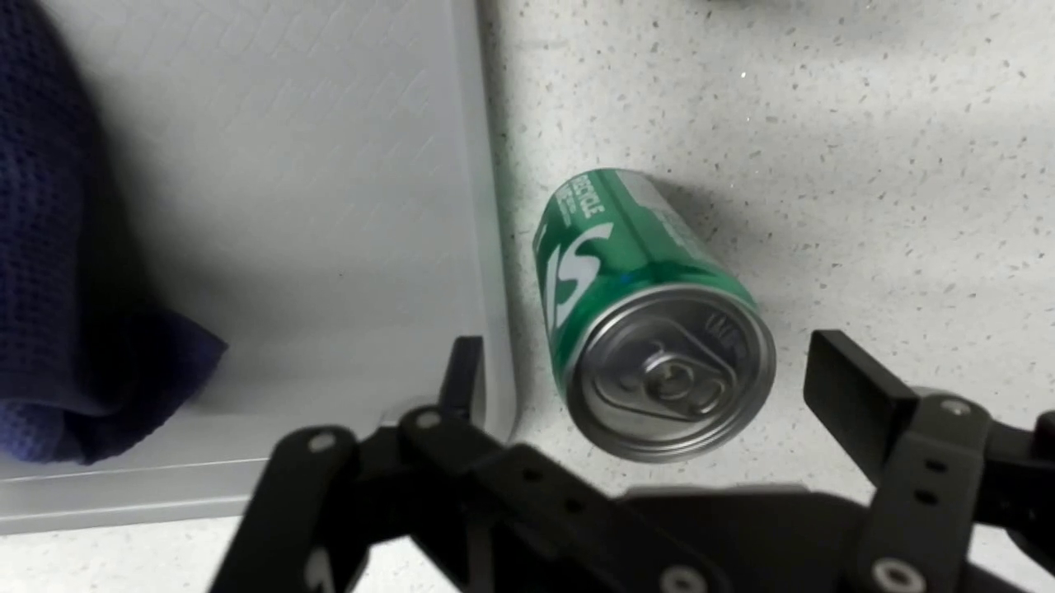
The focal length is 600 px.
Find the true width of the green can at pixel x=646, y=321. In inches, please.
1.9 in

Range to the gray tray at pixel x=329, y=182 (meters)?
0.228 m

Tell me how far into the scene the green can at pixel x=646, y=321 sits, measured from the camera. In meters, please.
0.144 m

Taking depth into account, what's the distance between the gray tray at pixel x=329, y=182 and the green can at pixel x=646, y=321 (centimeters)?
14.3 cm

